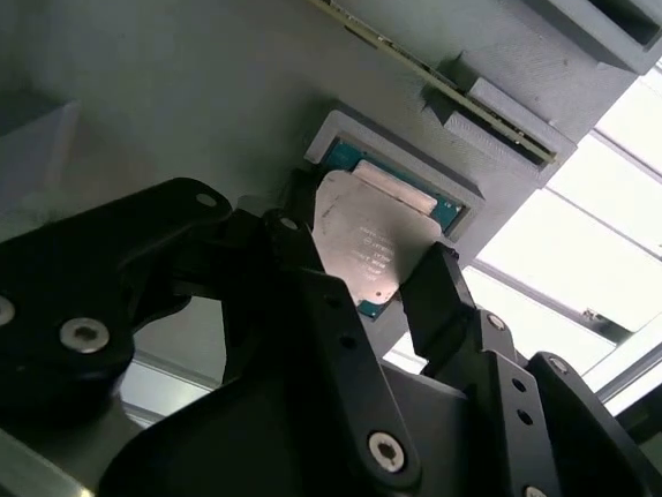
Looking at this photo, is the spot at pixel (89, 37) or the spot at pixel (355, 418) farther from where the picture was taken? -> The spot at pixel (89, 37).
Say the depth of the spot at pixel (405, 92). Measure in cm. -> Approx. 13.8 cm.
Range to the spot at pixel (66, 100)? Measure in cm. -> Approx. 14.1 cm.
